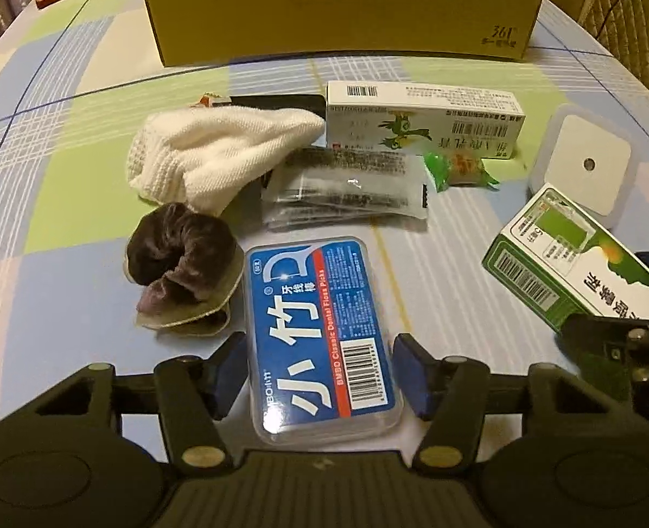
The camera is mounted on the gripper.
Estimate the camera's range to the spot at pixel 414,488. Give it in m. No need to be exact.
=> Roughly 0.05 meters
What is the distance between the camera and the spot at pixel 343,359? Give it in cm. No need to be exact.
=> Roughly 14 centimeters
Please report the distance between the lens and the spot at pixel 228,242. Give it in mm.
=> Roughly 168 millimeters
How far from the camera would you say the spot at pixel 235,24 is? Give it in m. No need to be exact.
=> Roughly 0.27 meters
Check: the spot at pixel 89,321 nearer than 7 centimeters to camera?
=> No
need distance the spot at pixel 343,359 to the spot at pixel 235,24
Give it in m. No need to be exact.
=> Roughly 0.27 meters
